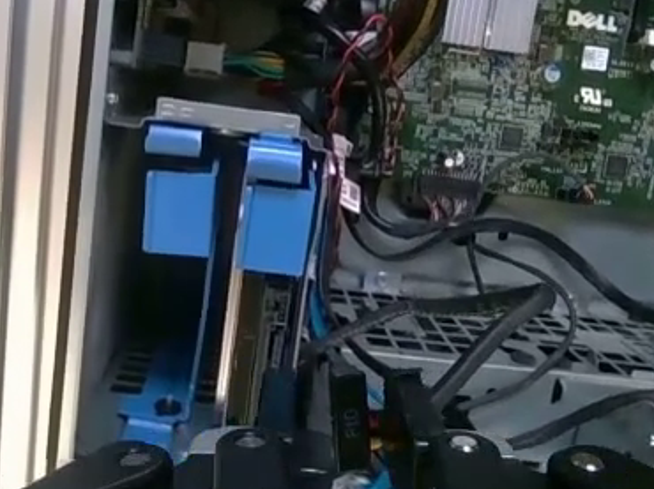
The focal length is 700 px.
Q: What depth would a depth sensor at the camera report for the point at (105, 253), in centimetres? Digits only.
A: 22.7
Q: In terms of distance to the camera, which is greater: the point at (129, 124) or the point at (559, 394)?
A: point at (559, 394)
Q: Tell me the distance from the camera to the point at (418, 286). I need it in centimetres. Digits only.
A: 38.7
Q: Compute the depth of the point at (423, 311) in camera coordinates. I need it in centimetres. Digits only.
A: 35.7
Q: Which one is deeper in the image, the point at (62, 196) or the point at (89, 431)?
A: point at (62, 196)
